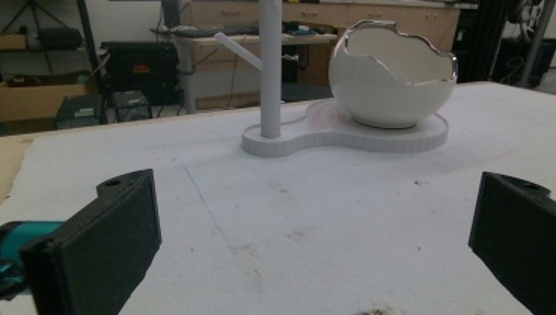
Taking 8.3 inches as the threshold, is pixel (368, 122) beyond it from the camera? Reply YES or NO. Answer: YES
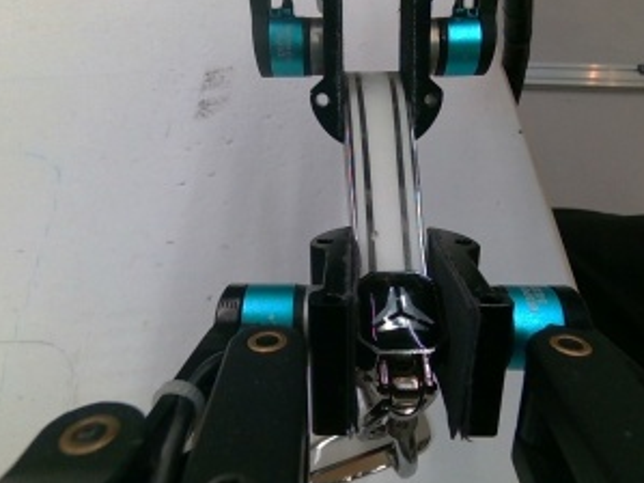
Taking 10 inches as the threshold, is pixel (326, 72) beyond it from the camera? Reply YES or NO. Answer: NO
